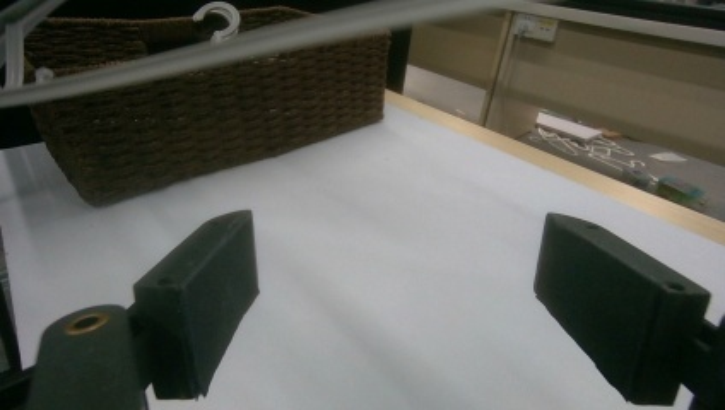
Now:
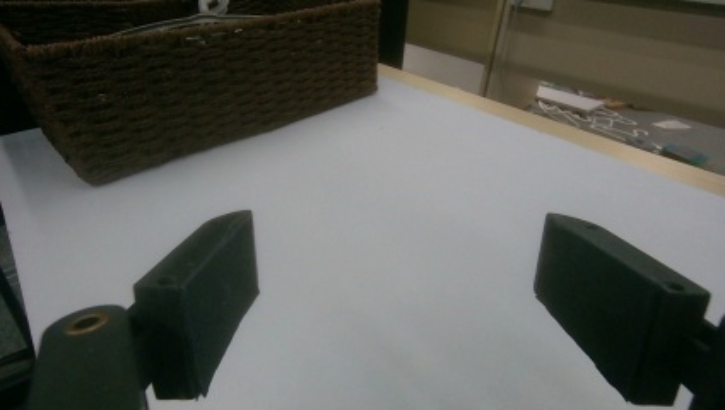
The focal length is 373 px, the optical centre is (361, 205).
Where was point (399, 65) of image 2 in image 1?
[400, 88]
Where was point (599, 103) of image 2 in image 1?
[597, 132]
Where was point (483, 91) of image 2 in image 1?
[483, 116]
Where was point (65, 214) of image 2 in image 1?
[65, 236]
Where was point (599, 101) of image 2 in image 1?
[597, 130]
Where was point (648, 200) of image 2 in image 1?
[652, 246]
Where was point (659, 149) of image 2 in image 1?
[655, 181]
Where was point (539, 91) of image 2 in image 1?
[539, 118]
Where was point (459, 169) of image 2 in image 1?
[463, 206]
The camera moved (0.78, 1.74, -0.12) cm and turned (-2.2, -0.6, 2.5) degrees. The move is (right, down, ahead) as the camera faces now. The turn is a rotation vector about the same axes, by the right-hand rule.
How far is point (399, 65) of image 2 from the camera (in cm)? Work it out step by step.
In image 1: (400, 88)
Lens distortion: small
With the camera's turn undone = (400, 88) rotated by (2.2, 0.6, -2.5) degrees = (399, 70)
Parallax in y = 70 - 65 = 5 px, too small to triangulate
Depth by eye ≈ 149.8 cm
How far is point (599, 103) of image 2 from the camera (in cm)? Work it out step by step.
In image 1: (597, 132)
Lens distortion: small
With the camera's turn undone = (597, 132) rotated by (2.2, 0.6, -2.5) degrees = (601, 106)
Parallax in y = 106 - 103 = 3 px, too small to triangulate
Depth by eye ≈ 199.1 cm
